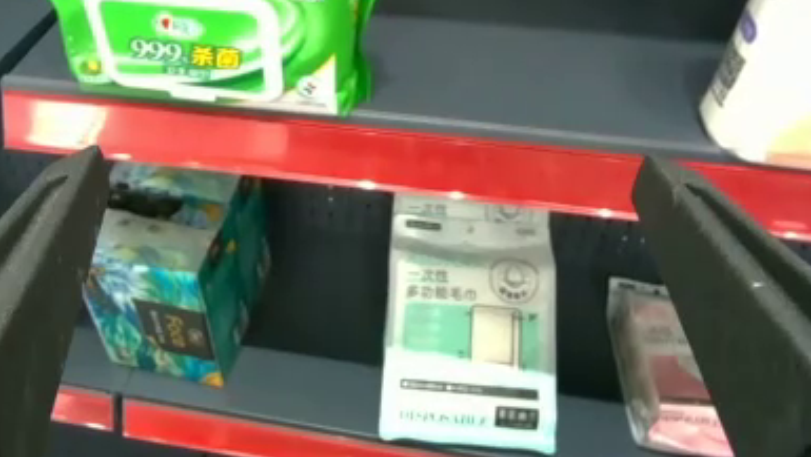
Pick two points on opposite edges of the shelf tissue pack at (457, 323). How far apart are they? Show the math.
True size ~ 15.7 cm
Edge pixels: (388, 319), (552, 329)
Apparent size = sqrt((552 - 388)**2 + (329 - 319)**2) = 164 px
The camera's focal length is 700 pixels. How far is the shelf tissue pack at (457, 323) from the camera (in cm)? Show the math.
Distance = focal length * true size / apparent size = 700 * 15.7 / 164 = 67.0 cm
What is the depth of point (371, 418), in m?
0.67
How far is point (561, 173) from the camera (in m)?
0.41
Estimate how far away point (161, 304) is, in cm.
61.3
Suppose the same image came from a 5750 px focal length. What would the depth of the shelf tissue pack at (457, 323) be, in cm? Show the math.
Distance = focal length * true size / apparent size = 5750 * 15.7 / 164 = 550.5 cm
